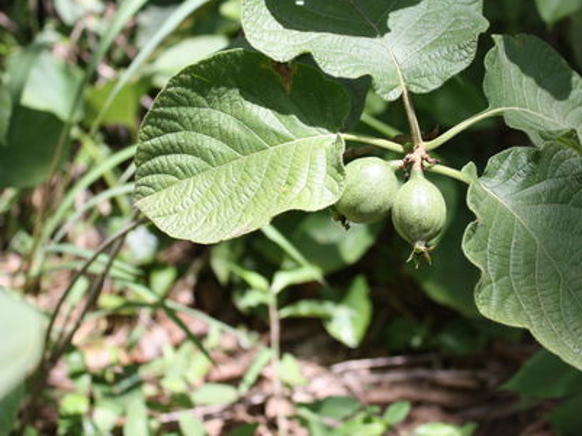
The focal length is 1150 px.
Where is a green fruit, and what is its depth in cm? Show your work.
Pixel: (418, 211)
Edge pixels: (418, 169), (420, 252)
Size in the image = √((420 - 418)² + (252 - 169)²) = 83 px
True size ≈ 3.1 cm
Distance from the camera = focal length · true size / size in the image = 1150 · 3.1 / 83 = 43.0 cm
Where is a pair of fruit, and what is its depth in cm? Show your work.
Pixel: (394, 199)
Edge pixels: (346, 178), (443, 225)
Size in the image = √((443 - 346)² + (225 - 178)²) = 108 px
True size ≈ 4.1 cm
Distance from the camera = focal length · true size / size in the image = 1150 · 4.1 / 108 = 43.7 cm
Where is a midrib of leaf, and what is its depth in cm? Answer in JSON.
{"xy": [556, 268], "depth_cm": 46.2}
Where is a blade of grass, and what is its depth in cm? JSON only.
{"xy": [166, 32], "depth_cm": 64.1}
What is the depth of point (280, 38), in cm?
46.8
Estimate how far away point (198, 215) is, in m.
0.448
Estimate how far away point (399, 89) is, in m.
0.477
